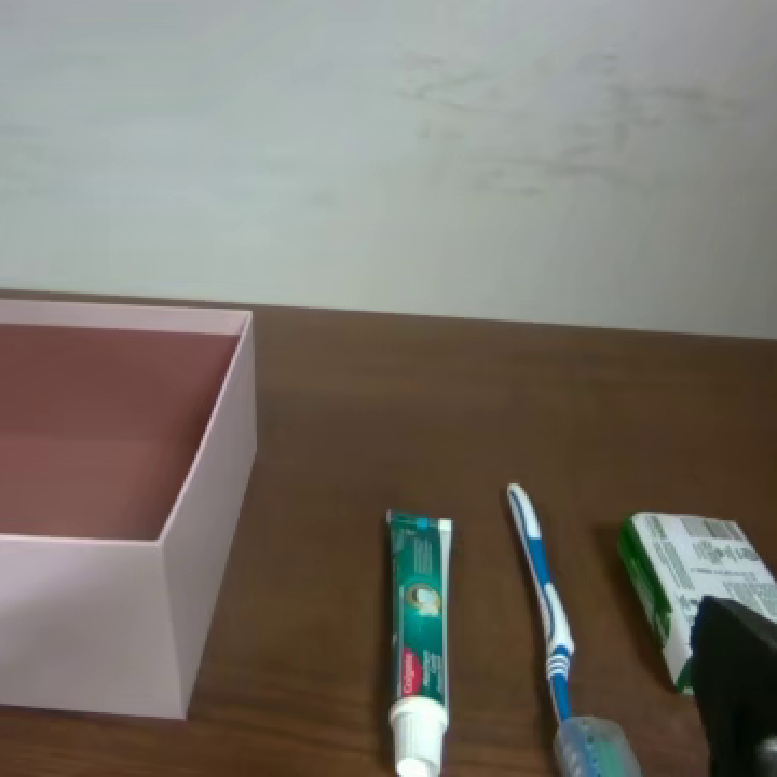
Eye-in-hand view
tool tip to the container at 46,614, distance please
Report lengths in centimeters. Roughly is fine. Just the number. 19
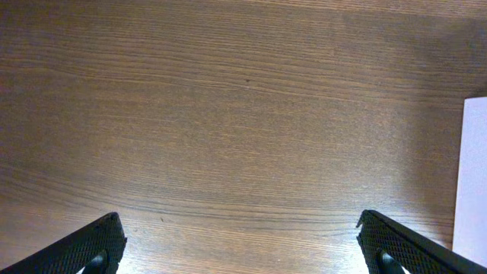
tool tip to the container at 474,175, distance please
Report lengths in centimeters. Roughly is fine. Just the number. 34
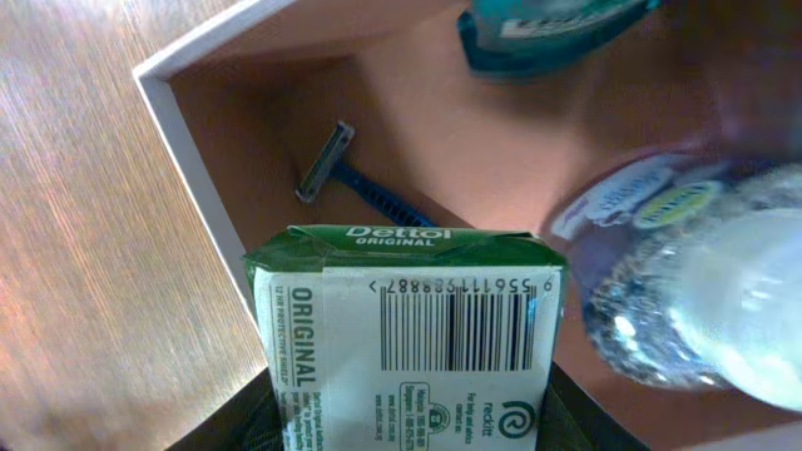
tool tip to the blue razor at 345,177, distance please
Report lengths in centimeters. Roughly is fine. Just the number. 14
